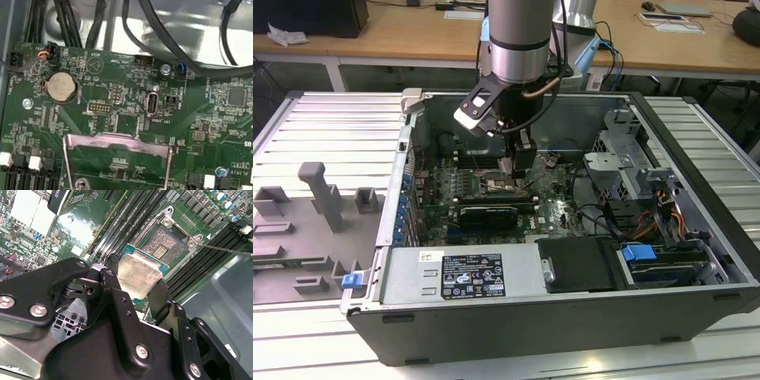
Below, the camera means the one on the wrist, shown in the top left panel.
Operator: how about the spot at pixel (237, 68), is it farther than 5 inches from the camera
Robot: Yes.
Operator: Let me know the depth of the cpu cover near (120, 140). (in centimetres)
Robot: 23.5
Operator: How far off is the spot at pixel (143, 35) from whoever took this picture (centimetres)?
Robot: 26.2
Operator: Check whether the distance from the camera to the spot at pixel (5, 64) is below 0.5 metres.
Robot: Yes.
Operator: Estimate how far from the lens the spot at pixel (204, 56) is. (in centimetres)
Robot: 25.3
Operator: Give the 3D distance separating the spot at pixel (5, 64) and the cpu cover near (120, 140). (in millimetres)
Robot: 95
